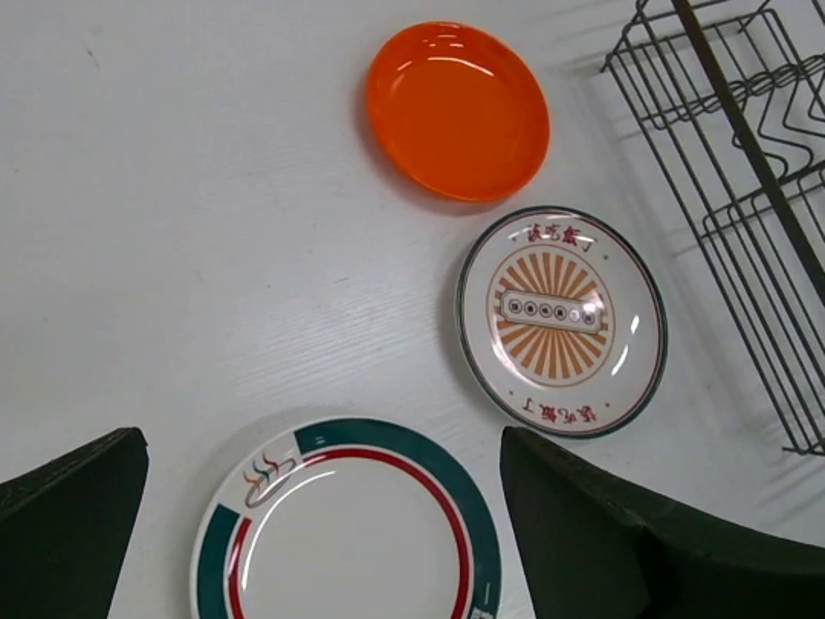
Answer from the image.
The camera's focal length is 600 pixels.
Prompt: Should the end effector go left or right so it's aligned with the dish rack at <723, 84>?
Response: Right.

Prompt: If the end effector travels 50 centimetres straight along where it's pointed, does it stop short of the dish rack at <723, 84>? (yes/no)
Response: No.

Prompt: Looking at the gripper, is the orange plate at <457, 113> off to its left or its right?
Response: Right.

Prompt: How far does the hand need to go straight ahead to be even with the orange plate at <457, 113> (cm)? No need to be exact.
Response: 37 centimetres.

